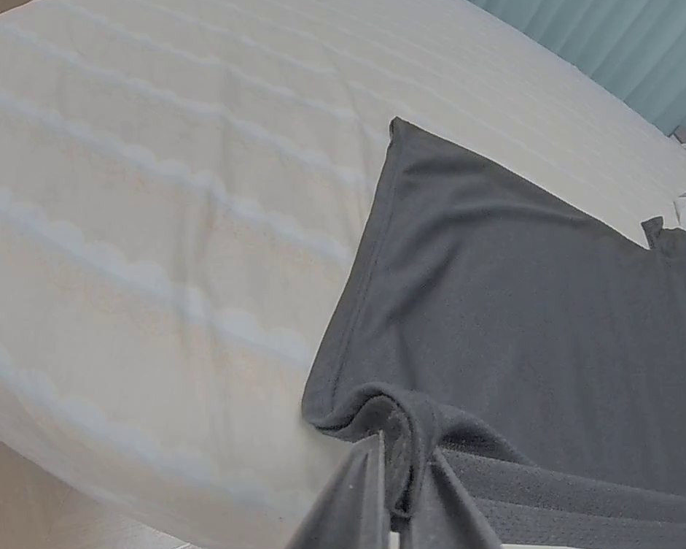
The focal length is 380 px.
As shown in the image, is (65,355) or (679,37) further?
(679,37)

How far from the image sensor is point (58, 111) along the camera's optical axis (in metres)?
0.239

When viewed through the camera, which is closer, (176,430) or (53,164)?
(176,430)

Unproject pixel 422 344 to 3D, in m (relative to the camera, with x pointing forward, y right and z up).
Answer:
(0.225, 0.048, -0.043)

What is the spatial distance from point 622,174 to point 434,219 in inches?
20.83

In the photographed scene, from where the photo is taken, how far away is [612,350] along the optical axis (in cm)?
27.5

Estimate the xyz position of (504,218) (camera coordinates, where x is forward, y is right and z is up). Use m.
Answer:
(0.325, 0.147, 0.051)

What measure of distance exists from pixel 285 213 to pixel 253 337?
9.3 cm

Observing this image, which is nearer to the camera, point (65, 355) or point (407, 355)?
point (65, 355)

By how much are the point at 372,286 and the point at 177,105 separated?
0.216 meters

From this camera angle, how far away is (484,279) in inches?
10.75

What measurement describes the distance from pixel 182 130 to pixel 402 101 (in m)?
0.250

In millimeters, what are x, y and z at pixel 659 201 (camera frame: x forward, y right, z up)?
(564, 603, 137)

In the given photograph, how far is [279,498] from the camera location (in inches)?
6.66

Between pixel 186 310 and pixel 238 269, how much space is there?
39 mm

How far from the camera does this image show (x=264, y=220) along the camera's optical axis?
0.248 meters

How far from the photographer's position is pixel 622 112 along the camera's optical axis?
95.8 cm

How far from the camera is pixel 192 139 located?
266 mm

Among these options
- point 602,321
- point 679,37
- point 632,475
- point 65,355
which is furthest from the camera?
point 679,37

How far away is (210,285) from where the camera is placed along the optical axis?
0.690 feet

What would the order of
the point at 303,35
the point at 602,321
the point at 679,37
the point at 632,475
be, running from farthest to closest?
the point at 679,37
the point at 303,35
the point at 602,321
the point at 632,475

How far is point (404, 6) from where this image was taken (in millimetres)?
691

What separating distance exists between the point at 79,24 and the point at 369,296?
40.5 cm
